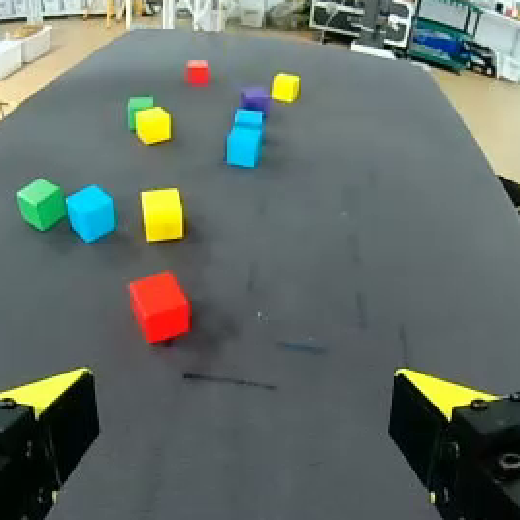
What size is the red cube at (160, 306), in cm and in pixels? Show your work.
Physical size ~ 4.1 cm
Edges: (150, 276), (171, 337)
Size in the image = sqrt((171 - 150)**2 + (337 - 276)**2) = 65 px
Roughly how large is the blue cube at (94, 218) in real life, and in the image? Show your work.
Physical size ~ 4.2 cm
Edges: (80, 190), (103, 236)
Size in the image = sqrt((103 - 80)**2 + (236 - 190)**2) = 51 px
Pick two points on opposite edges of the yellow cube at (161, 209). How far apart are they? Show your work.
Physical size ~ 3.9 cm
Edges: (160, 191), (165, 239)
Size in the image = sqrt((165 - 160)**2 + (239 - 191)**2) = 48 px
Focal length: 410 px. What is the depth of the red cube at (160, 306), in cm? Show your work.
Distance from the camera = focal length * physical size / size in the image = 410 * 4.1 / 65 = 25.9 cm
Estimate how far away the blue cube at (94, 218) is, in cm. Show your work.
Distance from the camera = focal length * physical size / size in the image = 410 * 4.2 / 51 = 33.8 cm
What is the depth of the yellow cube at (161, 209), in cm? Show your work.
Distance from the camera = focal length * physical size / size in the image = 410 * 3.9 / 48 = 33.3 cm
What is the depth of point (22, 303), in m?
0.26
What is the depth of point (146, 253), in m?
0.32
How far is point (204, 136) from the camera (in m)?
0.47
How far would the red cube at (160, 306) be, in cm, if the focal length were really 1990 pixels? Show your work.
Distance from the camera = focal length * physical size / size in the image = 1990 * 4.1 / 65 = 125.5 cm
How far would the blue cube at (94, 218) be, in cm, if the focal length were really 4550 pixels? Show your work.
Distance from the camera = focal length * physical size / size in the image = 4550 * 4.2 / 51 = 374.7 cm
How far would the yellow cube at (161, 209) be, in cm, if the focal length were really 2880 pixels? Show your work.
Distance from the camera = focal length * physical size / size in the image = 2880 * 3.9 / 48 = 234.0 cm
